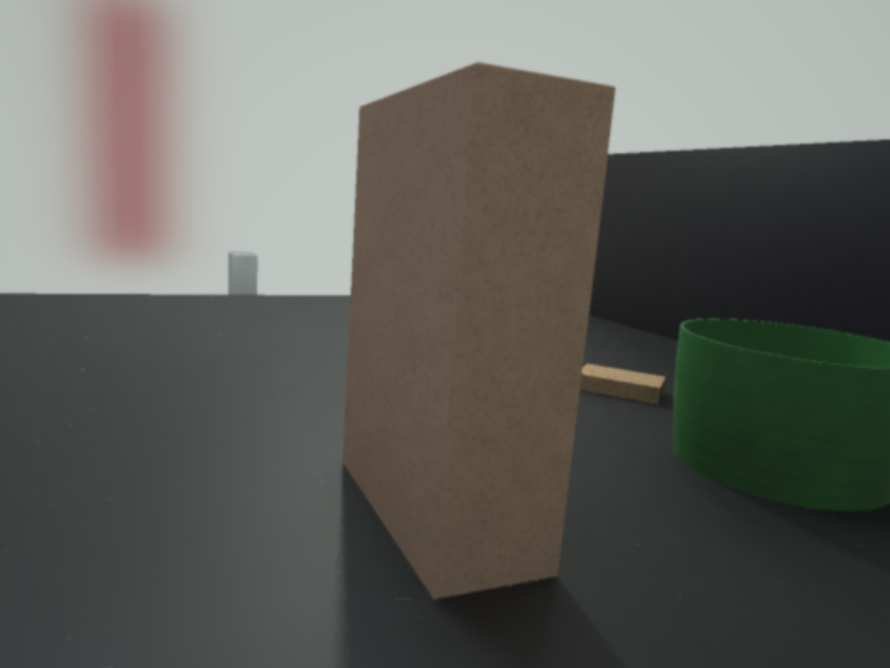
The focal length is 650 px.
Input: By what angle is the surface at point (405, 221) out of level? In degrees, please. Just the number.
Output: 90
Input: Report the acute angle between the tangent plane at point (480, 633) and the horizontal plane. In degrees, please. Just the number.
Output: 0
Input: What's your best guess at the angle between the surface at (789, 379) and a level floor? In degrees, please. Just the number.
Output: 89
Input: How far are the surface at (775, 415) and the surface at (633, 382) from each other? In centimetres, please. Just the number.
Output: 24.1
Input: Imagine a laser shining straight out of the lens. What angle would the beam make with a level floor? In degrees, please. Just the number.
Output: 11
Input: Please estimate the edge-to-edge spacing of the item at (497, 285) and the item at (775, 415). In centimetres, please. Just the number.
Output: 17.8
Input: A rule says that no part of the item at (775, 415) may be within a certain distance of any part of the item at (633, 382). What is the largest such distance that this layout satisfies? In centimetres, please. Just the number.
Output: 7.4
